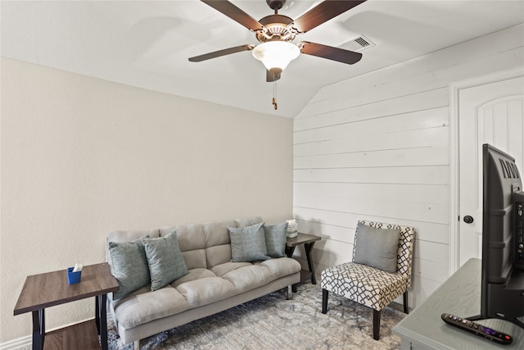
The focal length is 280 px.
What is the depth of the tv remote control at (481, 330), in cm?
95.8
